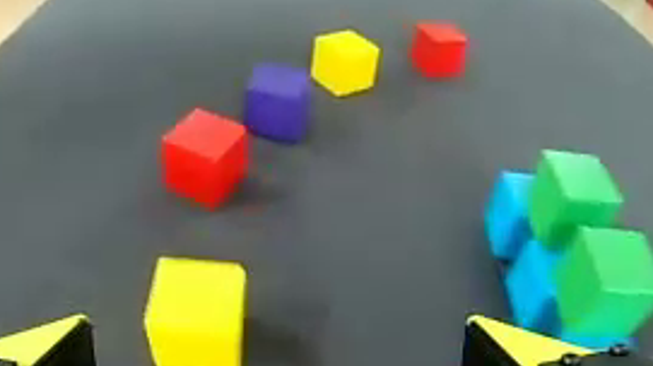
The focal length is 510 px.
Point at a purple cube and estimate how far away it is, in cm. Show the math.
Position in the image: (278, 90)
Endpoints: (278, 66), (278, 140)
Size in pixels = 140 - 66 = 74 px
Physical size ≈ 4.2 cm
Depth = focal length * physical size / size in pixels = 510 * 4.2 / 74 = 28.9 cm
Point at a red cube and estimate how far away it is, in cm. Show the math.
Position in the image: (203, 152)
Endpoints: (186, 194), (221, 117)
Size in pixels = sqrt((221 - 186)^2 + (194 - 117)^2) = 85 px
Physical size ≈ 4.0 cm
Depth = focal length * physical size / size in pixels = 510 * 4.0 / 85 = 24.0 cm
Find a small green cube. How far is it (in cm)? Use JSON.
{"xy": [574, 193], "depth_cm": 17.6}
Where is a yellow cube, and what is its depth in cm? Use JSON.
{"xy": [193, 321], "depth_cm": 15.4}
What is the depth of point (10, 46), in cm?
35.1
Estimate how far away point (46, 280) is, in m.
0.193
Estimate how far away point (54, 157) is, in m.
0.256
